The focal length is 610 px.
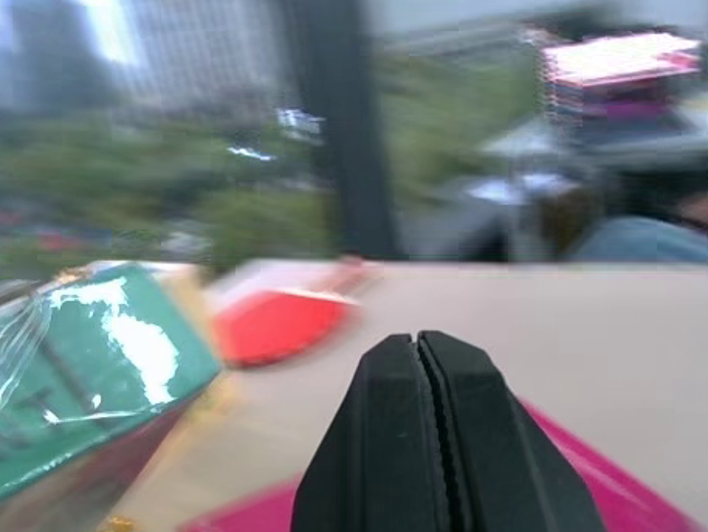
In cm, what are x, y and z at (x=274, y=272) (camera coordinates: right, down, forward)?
(-9.4, 0.8, 73.4)

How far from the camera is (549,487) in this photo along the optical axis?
6.4 cm

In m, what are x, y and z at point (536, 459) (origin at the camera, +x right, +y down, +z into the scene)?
(0.021, 0.022, 0.067)

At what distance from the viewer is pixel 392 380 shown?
0.250ft

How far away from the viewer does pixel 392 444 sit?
0.066m

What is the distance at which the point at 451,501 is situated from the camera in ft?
0.207

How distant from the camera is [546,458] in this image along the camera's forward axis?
6.8 centimetres

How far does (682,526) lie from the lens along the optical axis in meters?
0.262

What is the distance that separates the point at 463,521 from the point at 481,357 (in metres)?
0.028

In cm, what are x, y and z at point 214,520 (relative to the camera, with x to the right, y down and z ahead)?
(-7.1, 13.0, 30.5)

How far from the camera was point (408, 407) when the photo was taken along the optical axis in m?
0.072

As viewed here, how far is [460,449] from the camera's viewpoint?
0.067m

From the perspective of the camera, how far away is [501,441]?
6.7 centimetres
